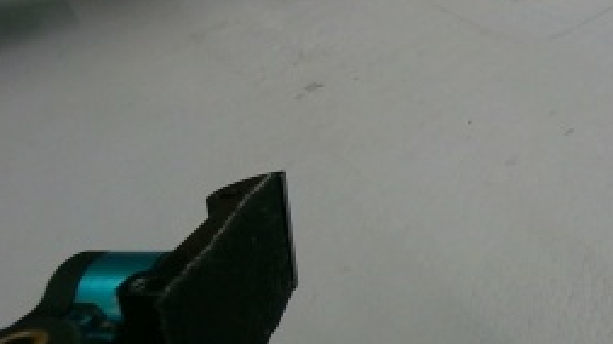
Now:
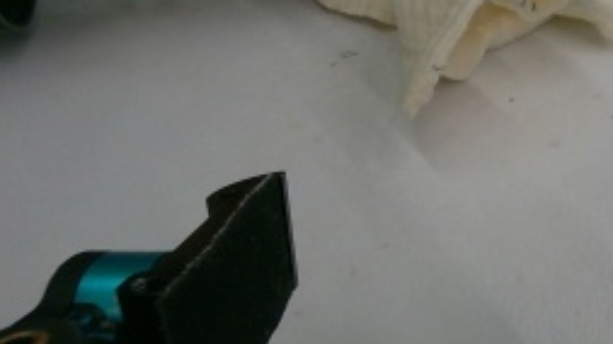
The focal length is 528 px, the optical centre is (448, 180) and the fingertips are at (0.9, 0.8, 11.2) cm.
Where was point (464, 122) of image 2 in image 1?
[425, 146]
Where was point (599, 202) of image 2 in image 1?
[553, 215]
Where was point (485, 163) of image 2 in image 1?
[445, 184]
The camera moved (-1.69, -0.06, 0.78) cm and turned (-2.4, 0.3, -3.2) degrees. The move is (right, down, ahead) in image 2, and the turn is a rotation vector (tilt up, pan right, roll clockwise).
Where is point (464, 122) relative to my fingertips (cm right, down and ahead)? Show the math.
In image 1: (425, 146)
Lens distortion: small
Without the rotation = (425, 146) rotated by (2.4, -0.3, 3.2) degrees = (425, 122)
Shift in x = 425 - 464 = -39 px
Pixels from centre = 425 - 448 = -23 px
Depth = (focal length · move right - pixels from centre · move ahead) / shift = (528 · (-1.69) - (-23) · 0.78) / (-39) = (-892.32 - (-17.94)) / (-39) = -874.38 / (-39) = 22.4 cm
Right of the camera = (x - centre x) · depth / focal length = (464 - 448) · 22.4 / 528 = 0.7 cm
Down from the camera = (y - centre y) · depth / focal length = (122 - 180) · 22.4 / 528 = -2.5 cm
Offset = (right, down, depth) - fingertips = (0.7, -2.5, 22.4) - (0.9, 0.8, 11.2) = (-0.2, -3.3, 11.2) cm
Between the fingers? no
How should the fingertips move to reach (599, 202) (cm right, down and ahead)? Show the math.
In image 1: (553, 215)
Lens distortion: small
Without the rotation = (553, 215) rotated by (2.4, -0.3, 3.2) degrees = (548, 199)
Shift in x = 548 - 599 = -51 px
Pixels from centre = 548 - 448 = 100 px
Depth = (focal length · move right - pixels from centre · move ahead) / shift = (528 · (-1.69) - 100 · 0.78) / (-51) = (-892.32 - 78) / (-51) = -970.32 / (-51) = 19.0 cm
Right of the camera = (x - centre x) · depth / focal length = (599 - 448) · 19.0 / 528 = 5.4 cm
Down from the camera = (y - centre y) · depth / focal length = (202 - 180) · 19.0 / 528 = 0.8 cm
Offset = (right, down, depth) - fingertips = (5.4, 0.8, 19.0) - (0.9, 0.8, 11.2) = (4.5, 0.0, 7.8) cm
Between the fingers? no
